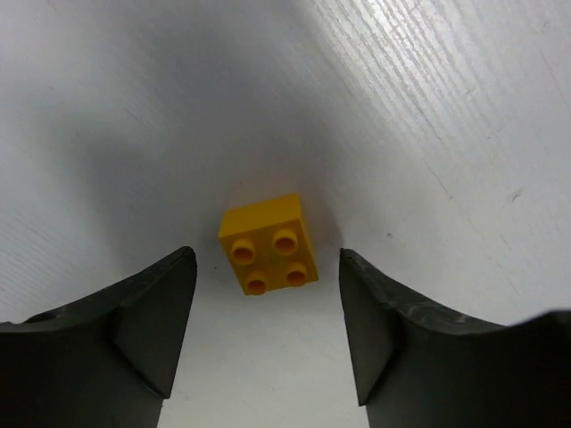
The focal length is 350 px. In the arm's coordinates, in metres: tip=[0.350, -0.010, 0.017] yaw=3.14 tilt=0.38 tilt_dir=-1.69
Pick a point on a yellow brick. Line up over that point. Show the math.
Yellow brick: pixel (269, 245)
Spot straight below the gripper: (266, 256)
Error right in the image ≈ 0.002 m
Error up in the image ≈ 0.015 m
Image right, in the arm's axes = (cos(yaw), sin(yaw)) = (cos(3.14), sin(3.14)) = (-1.000, 0.002)
Image up, in the arm's axes = (-sin(yaw), cos(yaw)) = (-0.002, -1.000)
Move = error right · image right + error up · image up = 0.002 · (-1.000, 0.002) + 0.015 · (-0.002, -1.000) = (-0.002, -0.015) m
New position = tip + move = (0.350, -0.010) + (-0.002, -0.015) = (0.348, -0.025) m
Distance to move = √((-0.002)² + (-0.015)²) = 0.015 m
Already lined up (within 0.02 m)? 0.015 < 0.02, so yes
